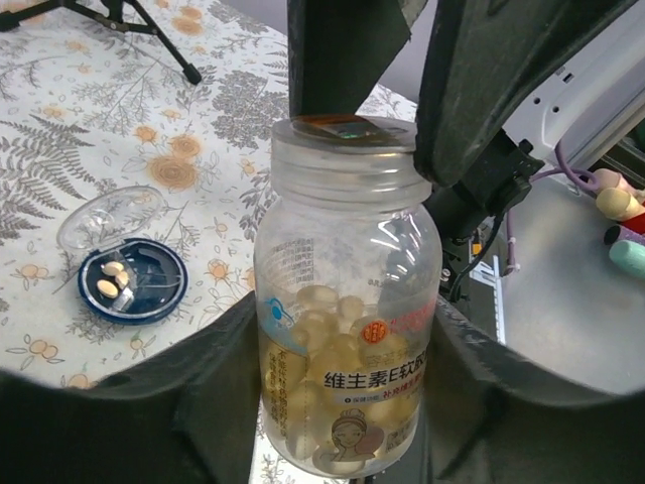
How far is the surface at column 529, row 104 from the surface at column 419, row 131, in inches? It comes to 14 inches.
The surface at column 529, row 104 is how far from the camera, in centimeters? I'd estimate 39 centimeters.
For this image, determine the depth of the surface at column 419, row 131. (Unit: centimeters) Estimated at 9 centimeters.
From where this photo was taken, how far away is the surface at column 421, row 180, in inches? Somewhere near 4 inches.
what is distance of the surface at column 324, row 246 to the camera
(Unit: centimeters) About 10 centimeters from the camera.
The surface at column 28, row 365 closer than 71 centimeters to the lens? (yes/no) yes
